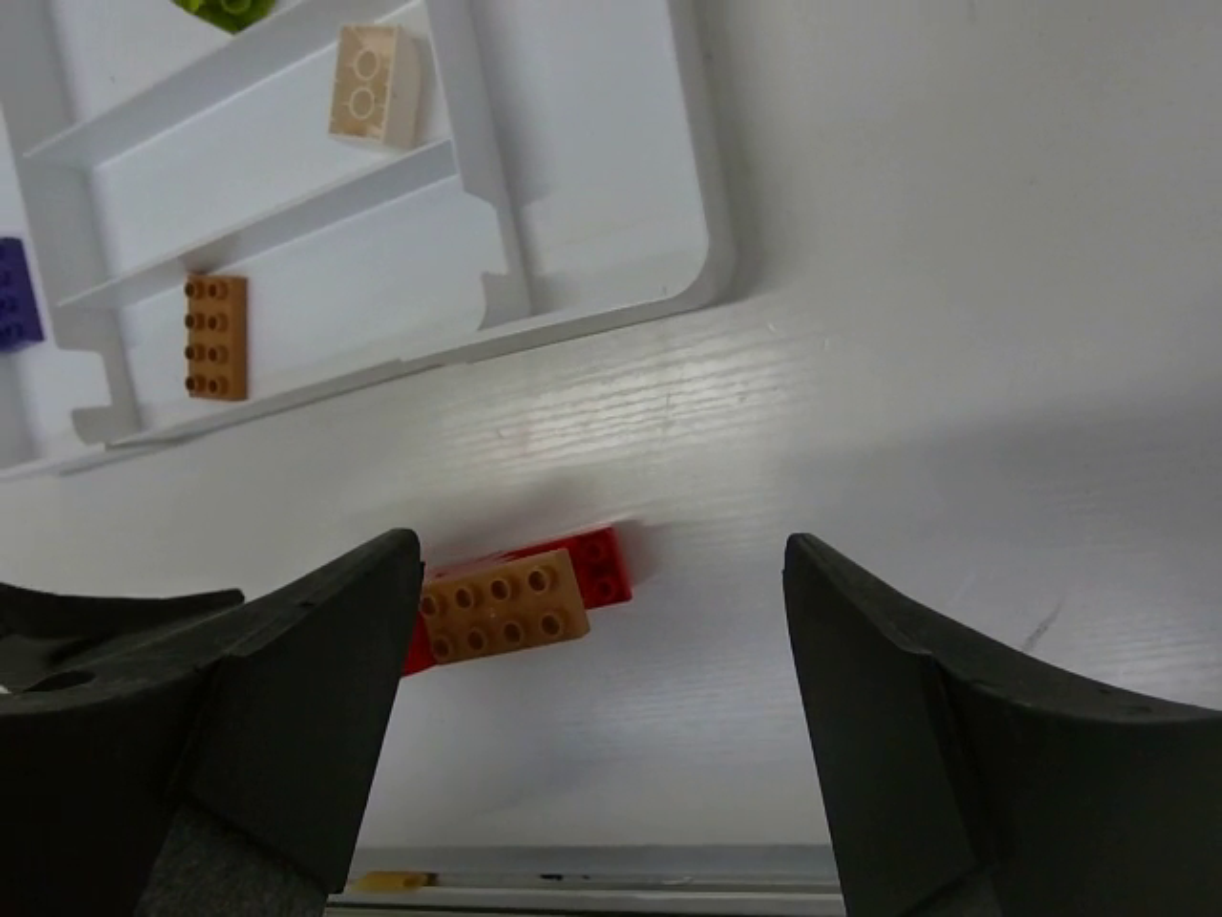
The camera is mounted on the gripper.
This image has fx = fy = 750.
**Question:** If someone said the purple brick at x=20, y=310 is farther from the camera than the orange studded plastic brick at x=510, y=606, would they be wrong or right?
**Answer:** Right

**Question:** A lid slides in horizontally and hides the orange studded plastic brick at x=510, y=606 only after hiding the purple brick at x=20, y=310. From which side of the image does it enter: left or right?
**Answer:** Left

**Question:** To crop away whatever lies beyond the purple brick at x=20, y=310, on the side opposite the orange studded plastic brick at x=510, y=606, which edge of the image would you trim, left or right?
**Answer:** Left

